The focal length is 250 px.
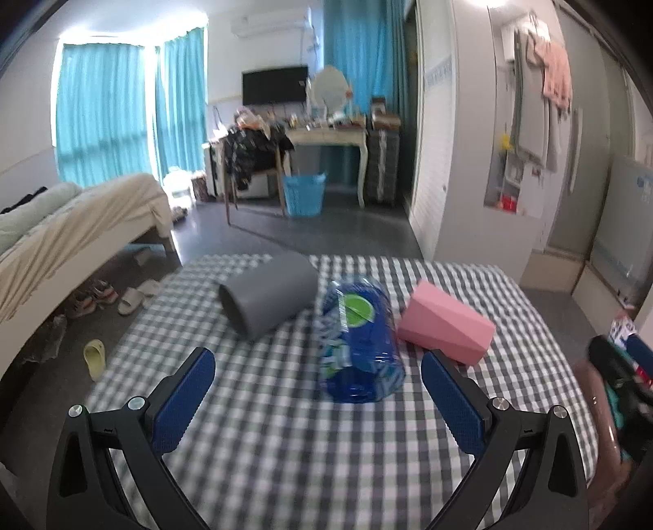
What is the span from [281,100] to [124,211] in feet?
6.37

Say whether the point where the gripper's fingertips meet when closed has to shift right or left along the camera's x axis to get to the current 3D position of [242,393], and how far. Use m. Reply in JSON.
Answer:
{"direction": "left", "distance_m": 0.069}

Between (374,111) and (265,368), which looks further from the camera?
(374,111)

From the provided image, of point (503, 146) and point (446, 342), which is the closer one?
point (446, 342)

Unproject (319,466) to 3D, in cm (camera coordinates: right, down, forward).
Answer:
(0.2, 14.3, 15.3)

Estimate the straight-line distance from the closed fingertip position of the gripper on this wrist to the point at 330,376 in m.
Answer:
0.06

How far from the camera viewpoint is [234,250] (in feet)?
5.09

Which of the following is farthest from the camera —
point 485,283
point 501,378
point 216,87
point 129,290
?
point 216,87

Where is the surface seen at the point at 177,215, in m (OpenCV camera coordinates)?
(-1.340, -0.616, 2.088)

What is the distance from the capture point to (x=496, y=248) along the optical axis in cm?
106.3

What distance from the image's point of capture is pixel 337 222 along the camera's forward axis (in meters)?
1.92

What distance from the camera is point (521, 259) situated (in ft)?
3.46

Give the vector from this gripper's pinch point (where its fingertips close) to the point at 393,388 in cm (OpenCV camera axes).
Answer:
(6.2, 5.4, 5.4)

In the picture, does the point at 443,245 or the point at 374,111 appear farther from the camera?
the point at 374,111

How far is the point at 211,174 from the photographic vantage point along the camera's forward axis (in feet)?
7.72

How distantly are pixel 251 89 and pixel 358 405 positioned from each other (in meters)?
2.94

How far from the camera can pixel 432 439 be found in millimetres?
164

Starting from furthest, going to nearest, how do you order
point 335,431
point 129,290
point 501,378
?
point 129,290 > point 501,378 > point 335,431

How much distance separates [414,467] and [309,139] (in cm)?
228.5

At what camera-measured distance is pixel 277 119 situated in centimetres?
226.5

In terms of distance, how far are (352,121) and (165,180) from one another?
6.805ft

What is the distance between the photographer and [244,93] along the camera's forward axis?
82.39 inches

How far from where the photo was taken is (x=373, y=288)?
0.770 feet

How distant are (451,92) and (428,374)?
1263mm

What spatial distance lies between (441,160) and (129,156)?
342.6 cm

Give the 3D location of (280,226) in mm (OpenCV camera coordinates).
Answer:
(-277, -401, 1855)

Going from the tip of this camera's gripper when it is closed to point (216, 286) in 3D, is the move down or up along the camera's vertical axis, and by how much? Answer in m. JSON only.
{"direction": "up", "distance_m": 0.024}
